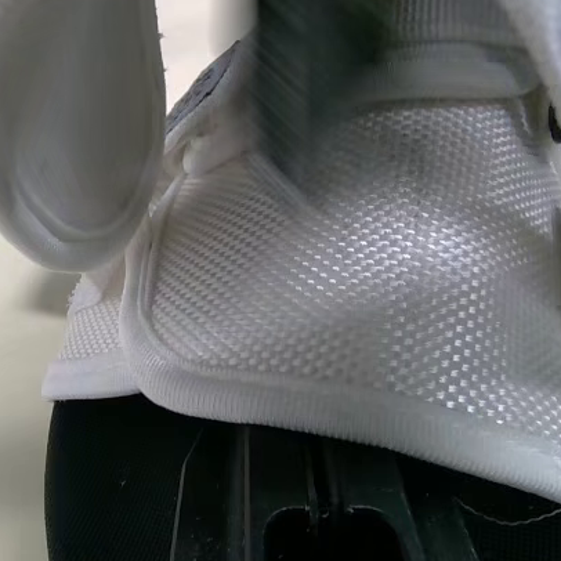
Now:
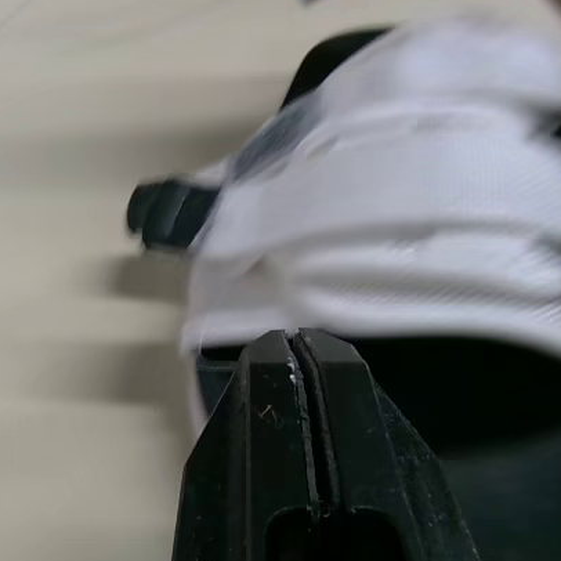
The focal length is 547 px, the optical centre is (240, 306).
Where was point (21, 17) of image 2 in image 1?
out of view
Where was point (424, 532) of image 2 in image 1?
on the gripper
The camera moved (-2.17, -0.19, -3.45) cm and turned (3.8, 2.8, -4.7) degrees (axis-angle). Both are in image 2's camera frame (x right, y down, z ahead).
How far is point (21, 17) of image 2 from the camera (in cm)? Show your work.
In image 1: out of view, so can't triangulate
Estimated depth ≈ 42.8 cm
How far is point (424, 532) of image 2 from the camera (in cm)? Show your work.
In image 1: it moves with the camera, so can't triangulate
Estimated depth ≈ 5.7 cm
